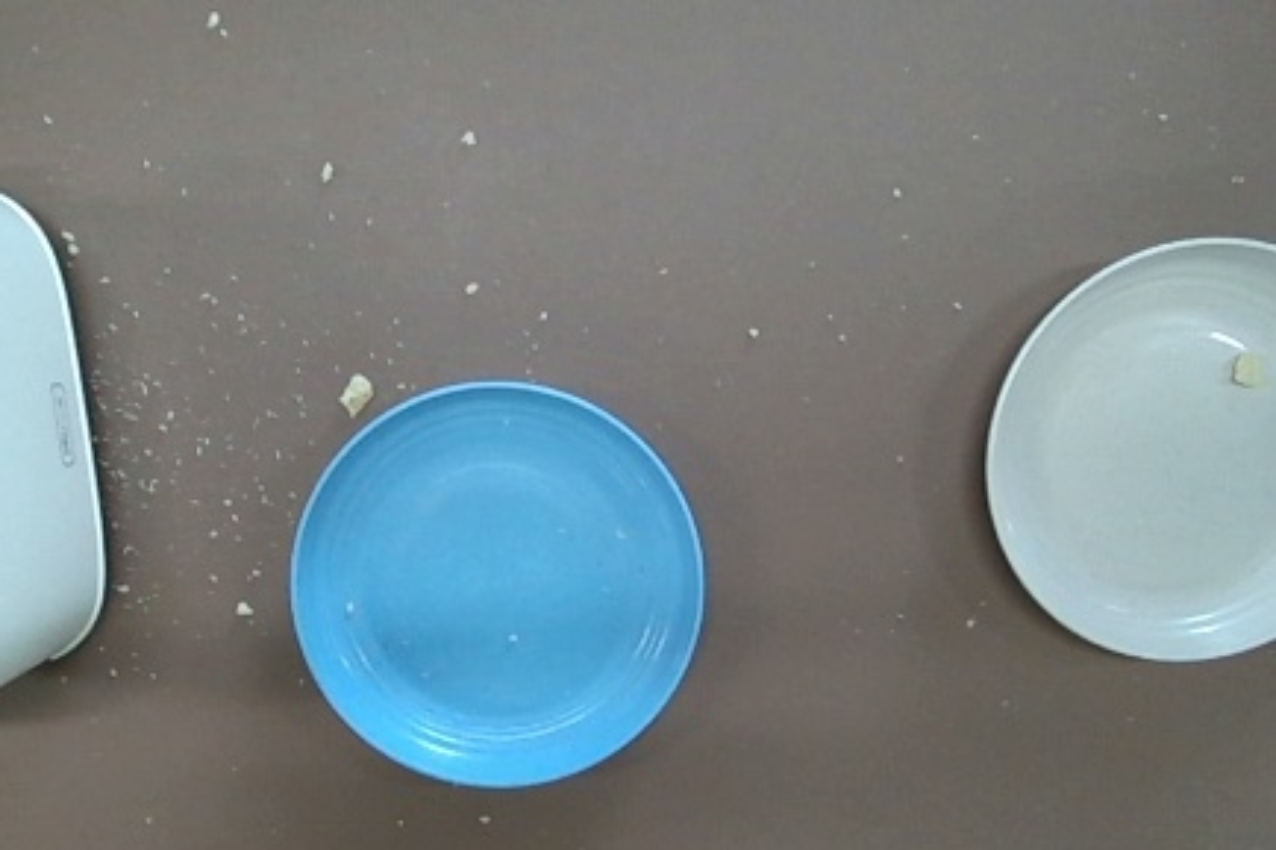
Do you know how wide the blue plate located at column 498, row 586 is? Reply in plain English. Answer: About 19.9 cm.
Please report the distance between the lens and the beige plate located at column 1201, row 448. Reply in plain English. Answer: It's about 53.6 cm away.
